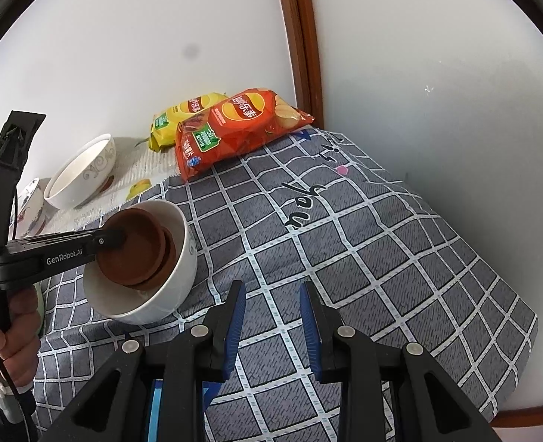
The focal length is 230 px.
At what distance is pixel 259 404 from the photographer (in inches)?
5.10

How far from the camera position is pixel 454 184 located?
0.827ft

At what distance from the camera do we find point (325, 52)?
392mm

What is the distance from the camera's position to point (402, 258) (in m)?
0.18

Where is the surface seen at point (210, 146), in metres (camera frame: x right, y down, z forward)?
(-0.080, -0.098, 0.287)

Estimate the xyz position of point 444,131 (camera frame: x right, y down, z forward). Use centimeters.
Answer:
(23.8, -12.6, 23.3)

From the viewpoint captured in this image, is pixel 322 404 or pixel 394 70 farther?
pixel 394 70

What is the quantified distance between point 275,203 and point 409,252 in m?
0.14

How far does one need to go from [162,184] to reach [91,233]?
0.18 m

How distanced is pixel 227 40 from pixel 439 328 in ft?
1.94

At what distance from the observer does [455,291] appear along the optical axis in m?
0.15

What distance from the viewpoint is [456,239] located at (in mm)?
217

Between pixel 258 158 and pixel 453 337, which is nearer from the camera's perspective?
pixel 453 337

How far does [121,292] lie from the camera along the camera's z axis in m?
0.18

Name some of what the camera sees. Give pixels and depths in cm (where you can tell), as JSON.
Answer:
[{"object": "white bowl", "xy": [179, 289], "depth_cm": 16.1}, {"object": "patterned bowl", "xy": [31, 203]}]

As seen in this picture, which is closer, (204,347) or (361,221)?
(204,347)

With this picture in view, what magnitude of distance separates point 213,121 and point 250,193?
133 millimetres

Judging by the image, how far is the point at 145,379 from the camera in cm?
5.4
